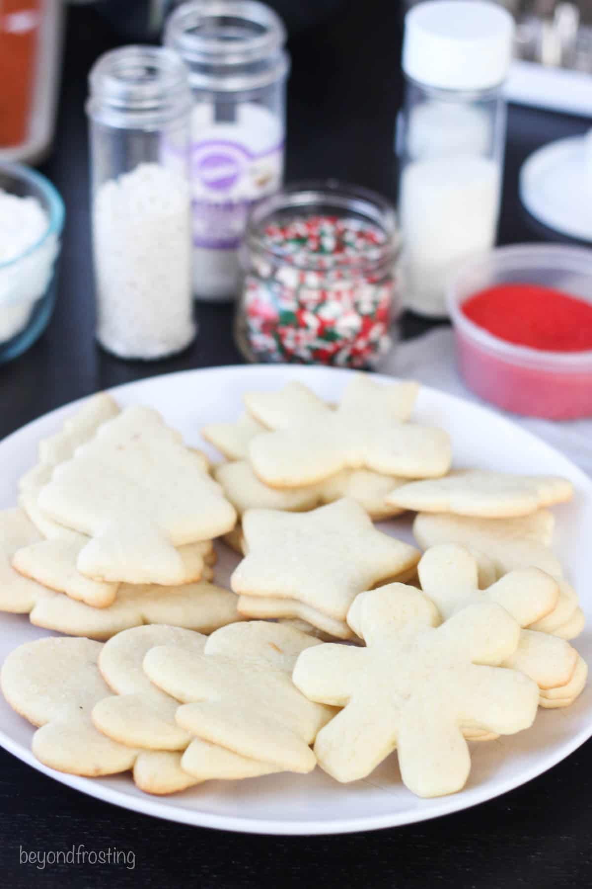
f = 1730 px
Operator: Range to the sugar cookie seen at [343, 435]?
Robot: 26 inches.
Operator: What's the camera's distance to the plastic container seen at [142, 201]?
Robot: 29 inches.
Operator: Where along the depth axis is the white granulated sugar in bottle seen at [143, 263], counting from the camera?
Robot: 29 inches.
